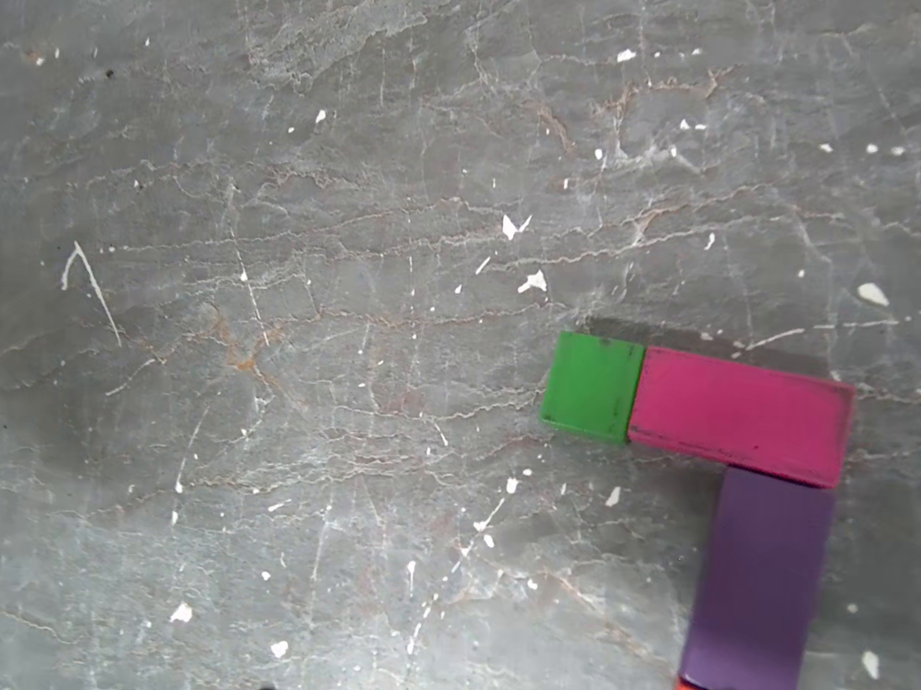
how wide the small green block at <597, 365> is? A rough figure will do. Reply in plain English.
To grasp the small green block at <597, 365>, the gripper must open about 3 cm.
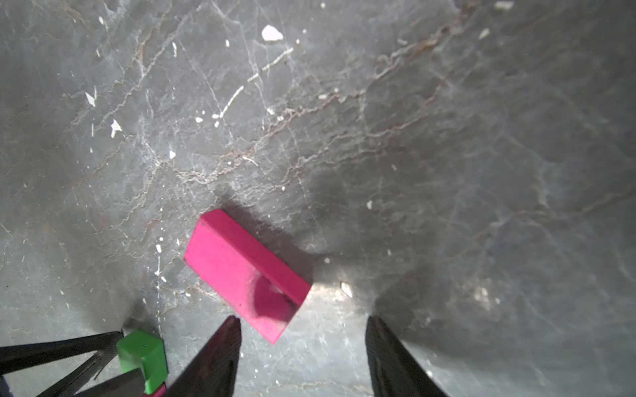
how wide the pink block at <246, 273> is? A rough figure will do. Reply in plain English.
To grasp the pink block at <246, 273>, the gripper must open about 3 cm.
